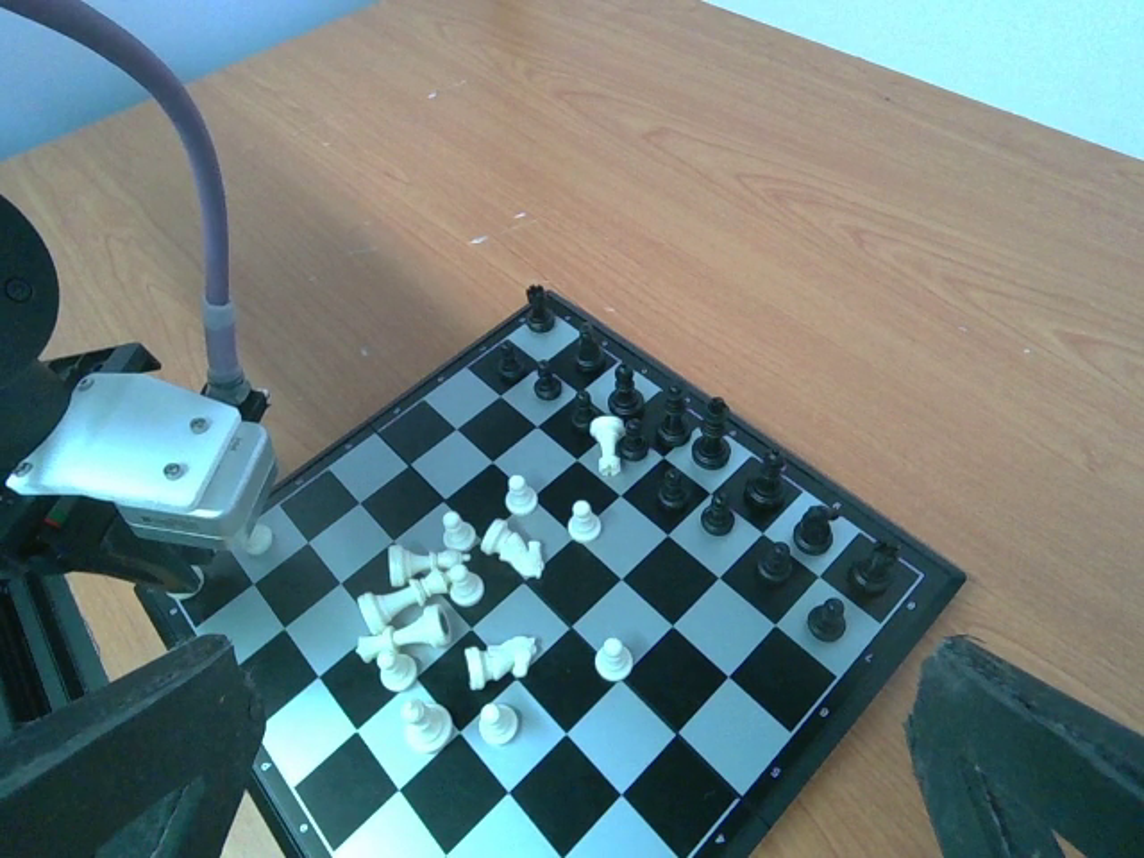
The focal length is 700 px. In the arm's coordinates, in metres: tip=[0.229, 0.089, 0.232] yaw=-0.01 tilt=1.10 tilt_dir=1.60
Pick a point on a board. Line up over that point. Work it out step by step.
Board: pixel (681, 758)
Where the gripper would land: (619, 855)
Error right in the picture ≈ 0.026 m
Error up in the picture ≈ 0.034 m
Picture right, in the arm's axes = (cos(yaw), sin(yaw)) = (cos(-0.01), sin(-0.01)) = (1.000, -0.010)
Picture up, in the arm's axes = (-sin(yaw), cos(yaw)) = (0.010, 1.000)
Move = error right × picture right + error up × picture up = 0.026 × (1.000, -0.010) + 0.034 × (0.010, 1.000) = (0.026, 0.034) m
Goal = tip + move = (0.229, 0.089) + (0.026, 0.034) = (0.255, 0.123) m
Length of the move = √(0.026² + 0.034²) = 0.043 m
Lined up before moving (within 0.02 m)? 0.043 ≥ 0.02, so no
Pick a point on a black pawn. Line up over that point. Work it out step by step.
Black pawn: pixel (708, 451)
Where the gripper would land: (619, 855)
Error right in the picture ≈ 0.049 m
Error up in the picture ≈ 0.176 m
Picture right, in the arm's axes = (cos(yaw), sin(yaw)) = (cos(-0.01), sin(-0.01)) = (1.000, -0.010)
Picture up, in the arm's axes = (-sin(yaw), cos(yaw)) = (0.010, 1.000)
Move = error right × picture right + error up × picture up = 0.049 × (1.000, -0.010) + 0.176 × (0.010, 1.000) = (0.051, 0.176) m
Goal = tip + move = (0.229, 0.089) + (0.051, 0.176) = (0.280, 0.265) m
Length of the move = √(0.051² + 0.176²) = 0.183 m
Lined up before moving (within 0.02 m)? 0.183 ≥ 0.02, so no
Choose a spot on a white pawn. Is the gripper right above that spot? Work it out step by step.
White pawn: pixel (585, 522)
Where the gripper would land: (619, 855)
Error right in the picture ≈ -0.013 m
Error up in the picture ≈ 0.137 m
Picture right, in the arm's axes = (cos(yaw), sin(yaw)) = (cos(-0.01), sin(-0.01)) = (1.000, -0.010)
Picture up, in the arm's axes = (-sin(yaw), cos(yaw)) = (0.010, 1.000)
Move = error right × picture right + error up × picture up = -0.013 × (1.000, -0.010) + 0.137 × (0.010, 1.000) = (-0.012, 0.137) m
Goal = tip + move = (0.229, 0.089) + (-0.012, 0.137) = (0.217, 0.226) m
Length of the move = √((-0.012)² + 0.137²) = 0.138 m
Lined up (within 0.02 m)? 0.138 ≥ 0.02, so no
